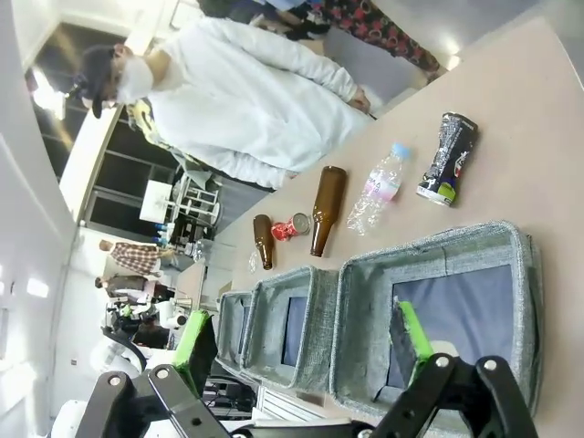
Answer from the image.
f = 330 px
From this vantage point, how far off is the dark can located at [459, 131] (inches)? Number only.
15.7
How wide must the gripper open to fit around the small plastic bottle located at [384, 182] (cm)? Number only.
5.1
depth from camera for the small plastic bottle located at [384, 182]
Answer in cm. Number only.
52.5
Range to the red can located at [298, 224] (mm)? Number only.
794
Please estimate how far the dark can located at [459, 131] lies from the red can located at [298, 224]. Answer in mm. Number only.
464
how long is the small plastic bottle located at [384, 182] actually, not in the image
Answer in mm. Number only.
170
